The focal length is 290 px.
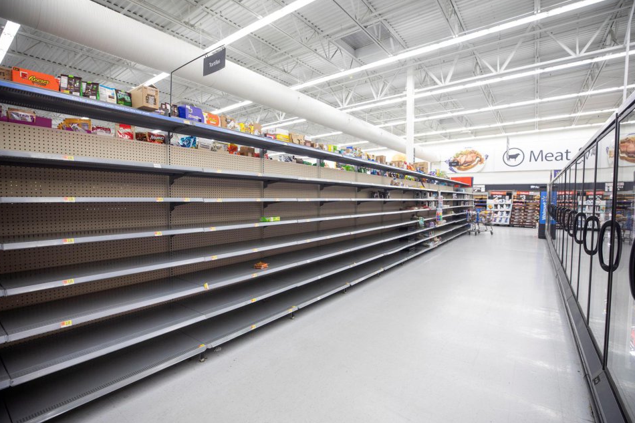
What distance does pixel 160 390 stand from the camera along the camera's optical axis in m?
2.21

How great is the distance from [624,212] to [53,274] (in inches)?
161

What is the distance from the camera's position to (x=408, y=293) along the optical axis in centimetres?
449

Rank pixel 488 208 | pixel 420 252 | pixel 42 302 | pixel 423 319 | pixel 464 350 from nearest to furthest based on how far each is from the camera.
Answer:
pixel 42 302 → pixel 464 350 → pixel 423 319 → pixel 420 252 → pixel 488 208

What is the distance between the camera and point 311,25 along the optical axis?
6912 millimetres

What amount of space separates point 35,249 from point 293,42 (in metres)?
7.44

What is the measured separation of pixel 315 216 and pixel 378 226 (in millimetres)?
1459

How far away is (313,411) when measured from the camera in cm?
200

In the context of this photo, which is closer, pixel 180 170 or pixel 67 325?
pixel 67 325

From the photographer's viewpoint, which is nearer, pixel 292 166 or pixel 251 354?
pixel 251 354

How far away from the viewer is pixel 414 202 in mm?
8204

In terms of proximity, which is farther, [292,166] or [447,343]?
[292,166]

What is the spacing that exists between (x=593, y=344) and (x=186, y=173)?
394 cm

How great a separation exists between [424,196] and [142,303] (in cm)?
754

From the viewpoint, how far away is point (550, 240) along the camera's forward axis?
31.0 ft

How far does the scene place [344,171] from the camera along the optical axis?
5.12 metres

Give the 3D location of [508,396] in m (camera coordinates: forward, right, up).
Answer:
(2.17, 1.45, -1.40)

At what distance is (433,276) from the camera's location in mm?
5440

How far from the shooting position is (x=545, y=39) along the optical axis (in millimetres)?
7640

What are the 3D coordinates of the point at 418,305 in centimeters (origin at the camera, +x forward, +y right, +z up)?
(399, 140, -131)

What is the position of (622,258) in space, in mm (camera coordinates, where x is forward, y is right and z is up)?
(3145, 3352, -515)

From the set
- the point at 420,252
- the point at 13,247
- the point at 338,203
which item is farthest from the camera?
the point at 420,252

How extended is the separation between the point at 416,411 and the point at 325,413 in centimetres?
63
